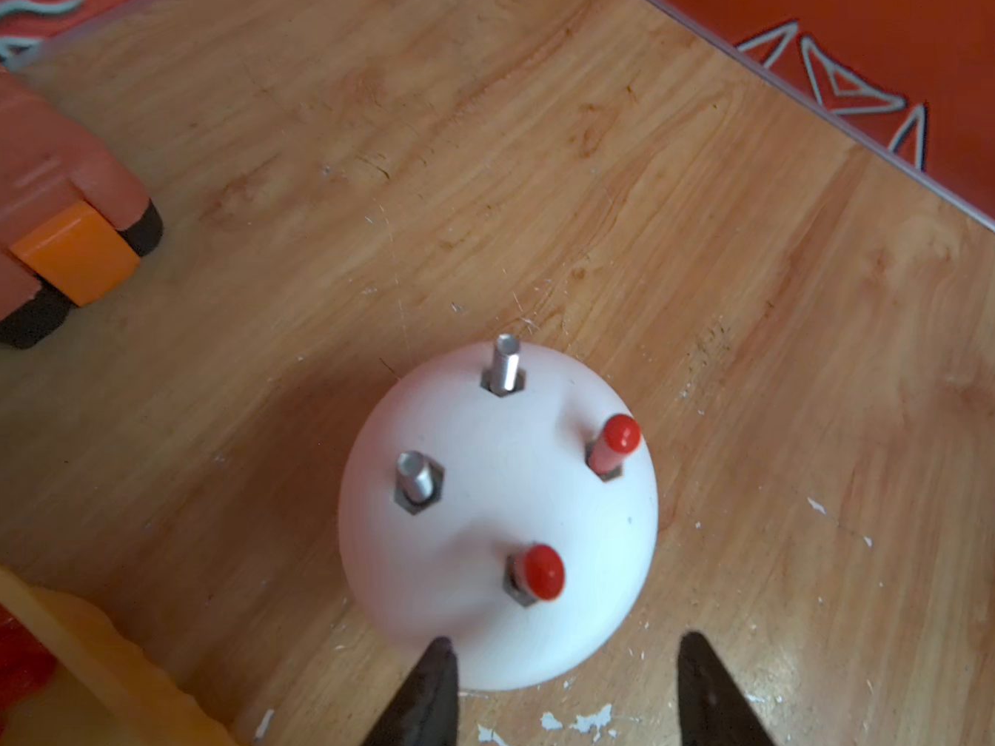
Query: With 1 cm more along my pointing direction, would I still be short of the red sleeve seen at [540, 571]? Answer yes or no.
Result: Yes.
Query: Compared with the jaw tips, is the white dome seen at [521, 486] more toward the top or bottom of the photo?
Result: The white dome seen at [521, 486] is nearer the top of the photo than the jaw tips.
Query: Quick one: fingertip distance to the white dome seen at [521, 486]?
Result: I'd put it at 5.6 cm.
